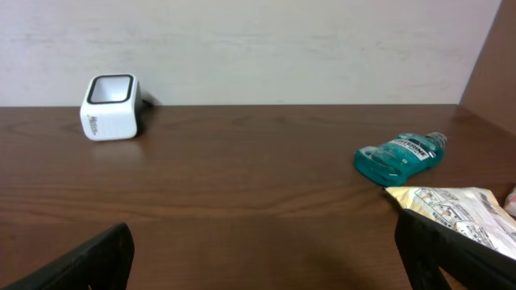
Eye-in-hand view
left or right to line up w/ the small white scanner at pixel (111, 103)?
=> Left
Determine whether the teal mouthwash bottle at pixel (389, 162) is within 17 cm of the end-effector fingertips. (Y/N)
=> N
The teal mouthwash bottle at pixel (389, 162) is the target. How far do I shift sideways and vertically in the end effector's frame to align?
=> Right: 18.7 cm, then down: 10.4 cm
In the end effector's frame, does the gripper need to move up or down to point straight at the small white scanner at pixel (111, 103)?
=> Down
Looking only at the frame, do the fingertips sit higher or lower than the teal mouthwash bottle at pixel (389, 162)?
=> Lower
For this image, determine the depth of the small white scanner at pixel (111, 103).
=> ~43.8 cm
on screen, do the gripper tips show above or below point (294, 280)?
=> Above
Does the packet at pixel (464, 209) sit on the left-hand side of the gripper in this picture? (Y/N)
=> N
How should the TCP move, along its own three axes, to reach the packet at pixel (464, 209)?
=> Right: 21.4 cm, then down: 10.0 cm, then forward: 14.4 cm
